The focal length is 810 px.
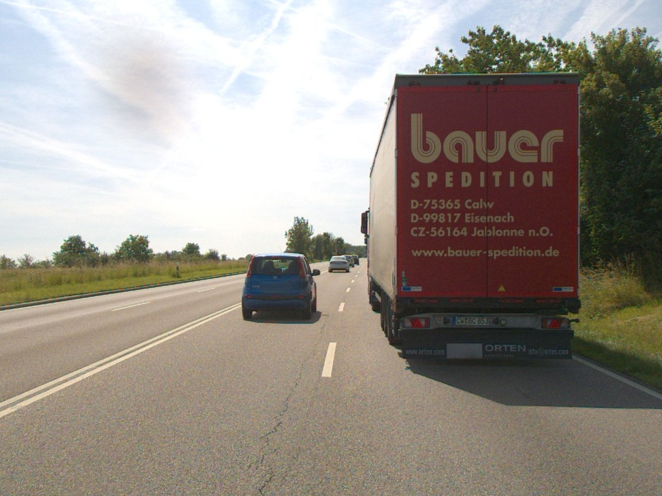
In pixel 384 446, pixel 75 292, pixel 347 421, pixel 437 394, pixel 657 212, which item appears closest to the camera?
pixel 384 446

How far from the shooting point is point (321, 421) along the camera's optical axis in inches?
300

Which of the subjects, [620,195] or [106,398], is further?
[620,195]

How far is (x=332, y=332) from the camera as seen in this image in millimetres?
16234

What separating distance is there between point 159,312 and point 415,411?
592 inches

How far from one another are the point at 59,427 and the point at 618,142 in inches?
756

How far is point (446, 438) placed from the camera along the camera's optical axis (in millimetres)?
6960

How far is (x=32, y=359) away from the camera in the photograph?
11986 mm

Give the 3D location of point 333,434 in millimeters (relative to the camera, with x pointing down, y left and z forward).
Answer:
(1549, -21, 7062)

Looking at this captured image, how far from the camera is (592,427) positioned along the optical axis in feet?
24.2

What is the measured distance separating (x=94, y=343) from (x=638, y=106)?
15488 millimetres

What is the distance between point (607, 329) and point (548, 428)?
9254 mm

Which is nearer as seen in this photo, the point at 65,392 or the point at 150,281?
the point at 65,392

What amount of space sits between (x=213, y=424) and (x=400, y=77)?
5608 mm

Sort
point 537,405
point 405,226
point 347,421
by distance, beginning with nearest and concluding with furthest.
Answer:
point 347,421 → point 537,405 → point 405,226

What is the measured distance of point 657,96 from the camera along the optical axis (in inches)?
855

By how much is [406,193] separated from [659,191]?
39.5ft

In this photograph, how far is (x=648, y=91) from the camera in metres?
22.7

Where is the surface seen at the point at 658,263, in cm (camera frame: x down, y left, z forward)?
(37, -826, 2091)

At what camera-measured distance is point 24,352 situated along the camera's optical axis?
12.7 meters

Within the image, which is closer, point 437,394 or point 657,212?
point 437,394

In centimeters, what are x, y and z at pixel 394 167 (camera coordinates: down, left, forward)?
(-106, -87, 1125)

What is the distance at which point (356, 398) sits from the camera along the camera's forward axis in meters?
8.75
